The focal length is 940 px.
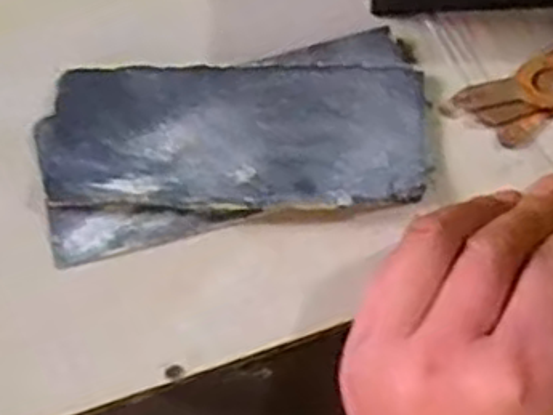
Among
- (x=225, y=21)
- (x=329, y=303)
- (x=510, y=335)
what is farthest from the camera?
(x=225, y=21)

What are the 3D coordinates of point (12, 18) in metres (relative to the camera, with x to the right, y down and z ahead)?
(-0.102, -0.073, 0.363)

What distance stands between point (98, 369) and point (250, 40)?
0.134 m

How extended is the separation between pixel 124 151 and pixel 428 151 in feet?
0.358

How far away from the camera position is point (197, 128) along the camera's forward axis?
13.41 inches

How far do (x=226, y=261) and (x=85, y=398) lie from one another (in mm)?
66

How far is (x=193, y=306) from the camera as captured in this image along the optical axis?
324 millimetres

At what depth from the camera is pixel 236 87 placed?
346 mm

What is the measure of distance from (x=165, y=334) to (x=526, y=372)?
0.125 m

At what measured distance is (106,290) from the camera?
328mm

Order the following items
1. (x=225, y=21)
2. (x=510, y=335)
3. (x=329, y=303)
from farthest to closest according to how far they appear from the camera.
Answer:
(x=225, y=21), (x=329, y=303), (x=510, y=335)

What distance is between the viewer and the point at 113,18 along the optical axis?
361 mm

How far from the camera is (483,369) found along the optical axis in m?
0.258

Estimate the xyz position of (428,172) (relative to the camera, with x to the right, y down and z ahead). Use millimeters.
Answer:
(54, -13, 332)

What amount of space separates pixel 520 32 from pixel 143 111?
0.472 ft

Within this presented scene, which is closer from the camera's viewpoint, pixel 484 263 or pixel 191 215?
pixel 484 263

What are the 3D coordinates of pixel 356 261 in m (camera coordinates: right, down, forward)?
(0.028, 0.019, 0.327)

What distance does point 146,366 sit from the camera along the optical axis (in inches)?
12.47

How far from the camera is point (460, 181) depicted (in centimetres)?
33.1

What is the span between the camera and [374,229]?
12.95 inches

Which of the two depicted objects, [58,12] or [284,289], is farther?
[58,12]

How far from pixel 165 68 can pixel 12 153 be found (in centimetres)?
6.4
